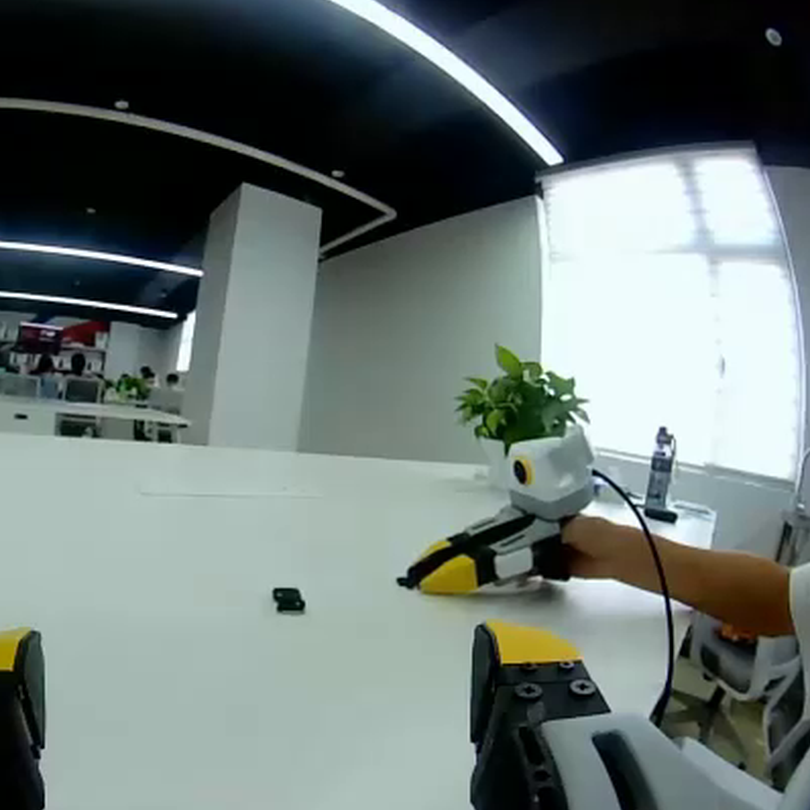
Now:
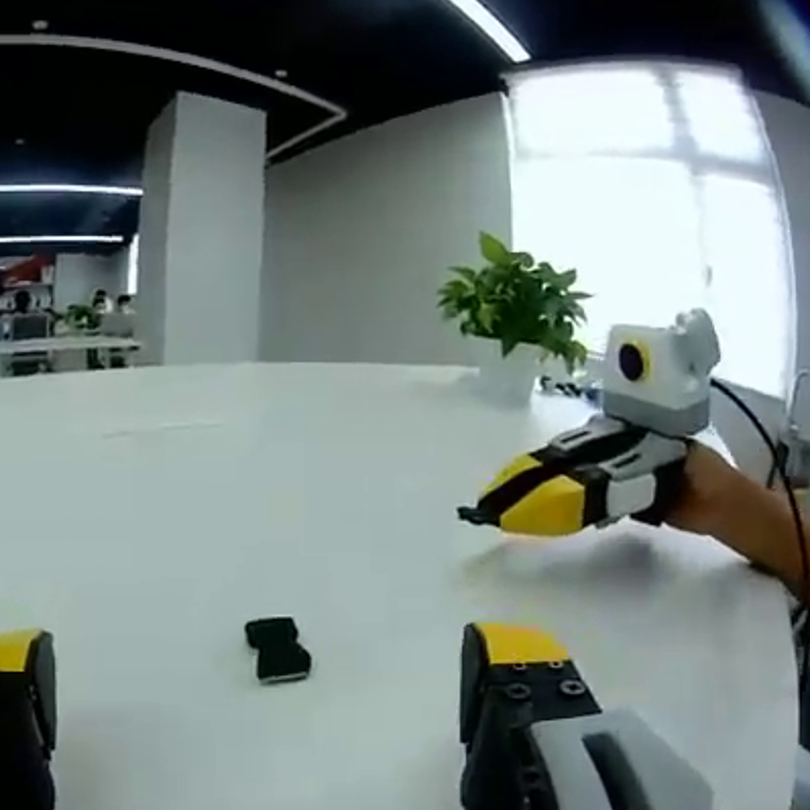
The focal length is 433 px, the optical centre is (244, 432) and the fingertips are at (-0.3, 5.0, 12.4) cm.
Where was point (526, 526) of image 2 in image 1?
[439, 587]
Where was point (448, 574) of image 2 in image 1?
[410, 617]
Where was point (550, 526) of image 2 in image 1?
[458, 586]
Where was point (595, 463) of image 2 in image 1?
[490, 543]
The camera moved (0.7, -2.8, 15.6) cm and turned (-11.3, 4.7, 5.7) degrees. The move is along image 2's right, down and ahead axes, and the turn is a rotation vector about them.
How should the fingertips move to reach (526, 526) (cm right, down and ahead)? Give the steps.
Same point in image 1: (439, 587)
Lens distortion: too large to triangulate
Estimated depth ≈ 17.7 cm
Right of the camera ≈ 13.9 cm
Down from the camera ≈ 4.6 cm
Offset = (right, down, depth) - fingertips = (13.9, 4.6, 17.7) - (-0.3, 5.0, 12.4) = (14.2, -0.4, 5.3) cm
Between the fingers? no
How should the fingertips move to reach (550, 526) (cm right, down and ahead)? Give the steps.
Same point in image 1: (458, 586)
Lens distortion: too large to triangulate
Estimated depth ≈ 16.7 cm
Right of the camera ≈ 14.8 cm
Down from the camera ≈ 4.5 cm
Offset = (right, down, depth) - fingertips = (14.8, 4.5, 16.7) - (-0.3, 5.0, 12.4) = (15.1, -0.5, 4.3) cm
Between the fingers? no
